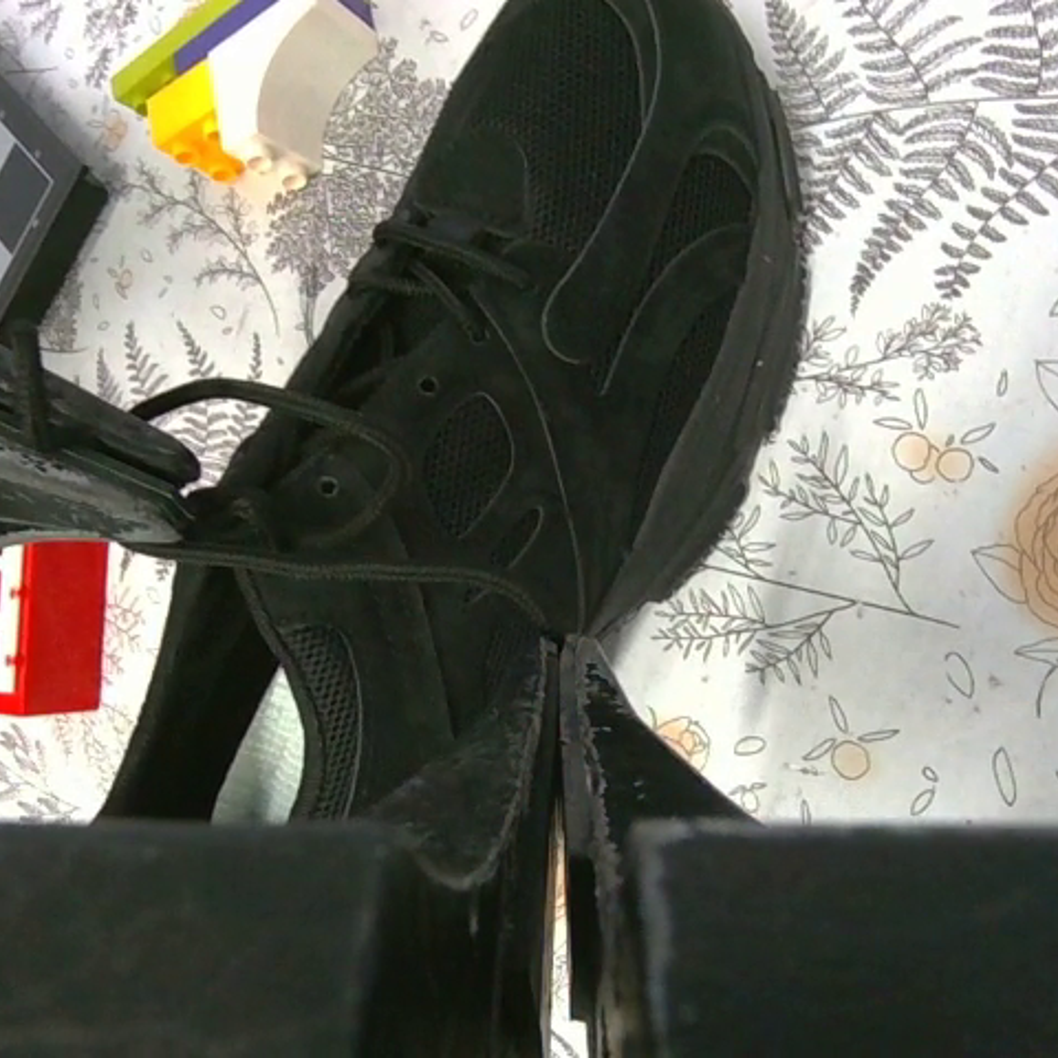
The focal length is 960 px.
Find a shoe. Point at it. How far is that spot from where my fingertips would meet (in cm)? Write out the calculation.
Where the fingertips would meet: at (561, 657), depth: about 14.9 cm
Shoe: at (483, 486), depth: about 20.5 cm
Ahead = object depth - fingertip depth = 20.5 - 14.9 = 5.6 cm
Right of the fingertips: about -1.7 cm
Down from the fingertips: about -3.0 cm
Distance = sqrt(ahead^2 + right^2 + down^2) = sqrt(5.6^2 + (-1.7)^2 + (-3.0)^2) = 6.6 cm
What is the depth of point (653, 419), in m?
0.22
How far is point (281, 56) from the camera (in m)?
0.31
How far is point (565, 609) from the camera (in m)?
0.22
